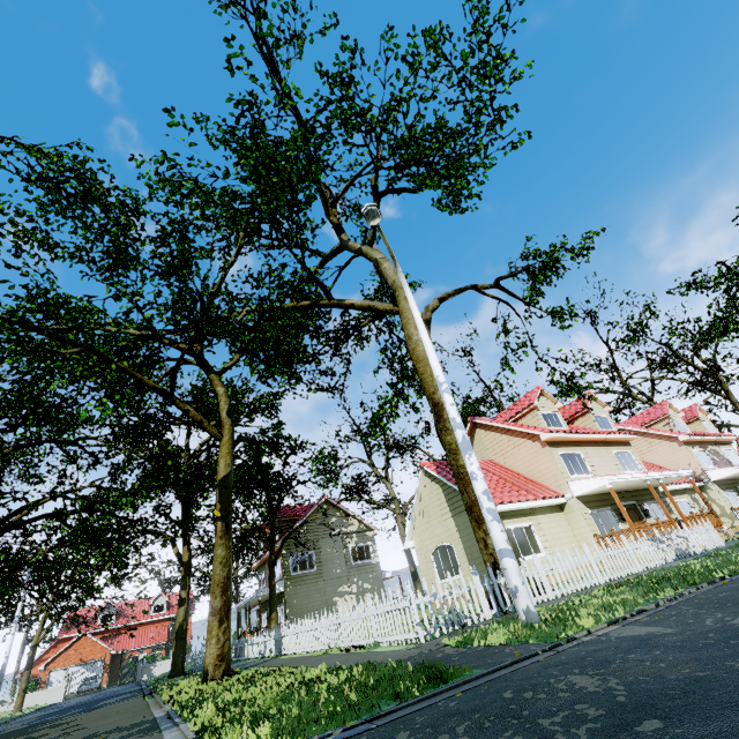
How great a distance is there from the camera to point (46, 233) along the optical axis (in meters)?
15.4

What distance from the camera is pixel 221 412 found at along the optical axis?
651 inches

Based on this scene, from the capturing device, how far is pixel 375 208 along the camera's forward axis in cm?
863

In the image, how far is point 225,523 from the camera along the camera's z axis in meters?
13.7

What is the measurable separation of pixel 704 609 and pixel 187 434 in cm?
3258

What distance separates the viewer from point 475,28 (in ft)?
54.5

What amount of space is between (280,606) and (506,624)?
25.7m

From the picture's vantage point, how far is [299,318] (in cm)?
1970

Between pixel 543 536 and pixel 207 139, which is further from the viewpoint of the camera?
pixel 207 139

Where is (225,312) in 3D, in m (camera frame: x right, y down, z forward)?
(-5.21, -2.07, 13.38)

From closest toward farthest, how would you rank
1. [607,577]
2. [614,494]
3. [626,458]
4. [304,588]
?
[607,577] → [614,494] → [626,458] → [304,588]

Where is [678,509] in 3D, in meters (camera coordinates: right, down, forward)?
(14.94, 6.79, 17.88)

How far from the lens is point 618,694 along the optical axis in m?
2.55

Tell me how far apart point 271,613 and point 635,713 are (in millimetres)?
24061

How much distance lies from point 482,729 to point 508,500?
15102 mm

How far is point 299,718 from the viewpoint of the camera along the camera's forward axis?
156 inches

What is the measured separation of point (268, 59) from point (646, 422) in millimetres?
35040

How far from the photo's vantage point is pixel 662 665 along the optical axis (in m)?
2.92

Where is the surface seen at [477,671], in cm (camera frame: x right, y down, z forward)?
(124, 347, 425)

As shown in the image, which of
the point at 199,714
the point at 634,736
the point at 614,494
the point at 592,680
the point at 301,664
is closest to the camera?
the point at 634,736

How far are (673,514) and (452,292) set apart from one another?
17.6 metres

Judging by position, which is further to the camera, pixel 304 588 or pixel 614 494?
pixel 304 588

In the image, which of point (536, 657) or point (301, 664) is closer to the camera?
point (536, 657)
